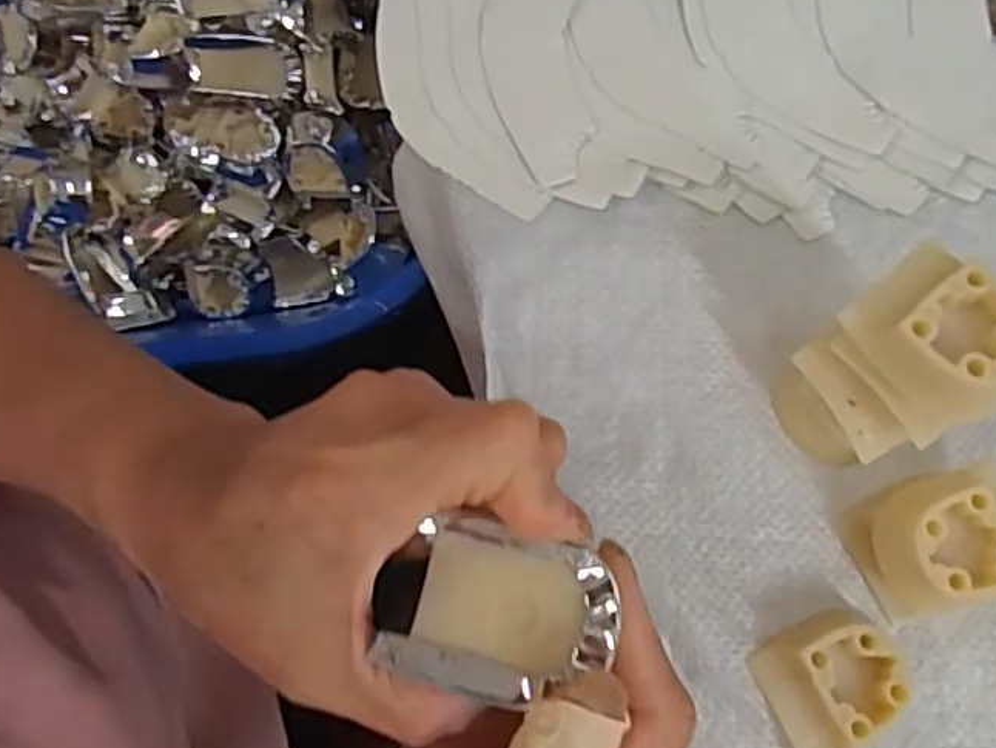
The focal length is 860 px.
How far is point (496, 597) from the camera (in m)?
0.198
